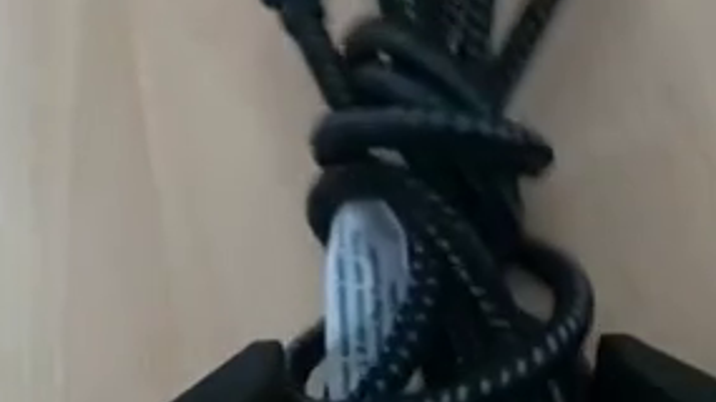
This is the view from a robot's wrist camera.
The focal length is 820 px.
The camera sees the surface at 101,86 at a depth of 14.4 centimeters.
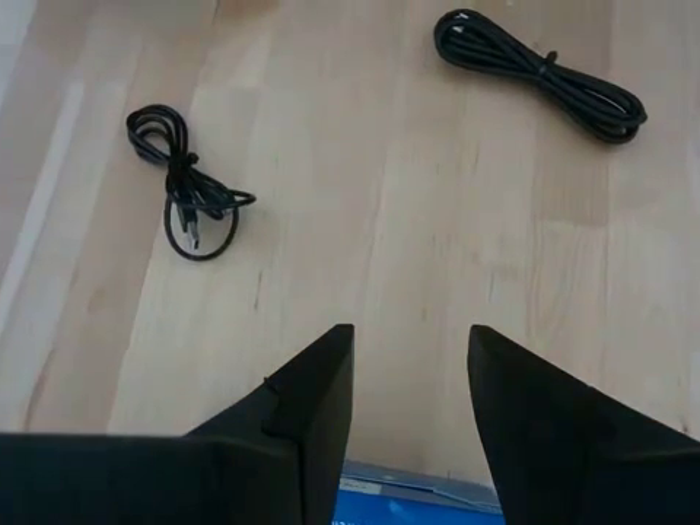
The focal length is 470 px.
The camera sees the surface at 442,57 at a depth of 32.2 centimeters.
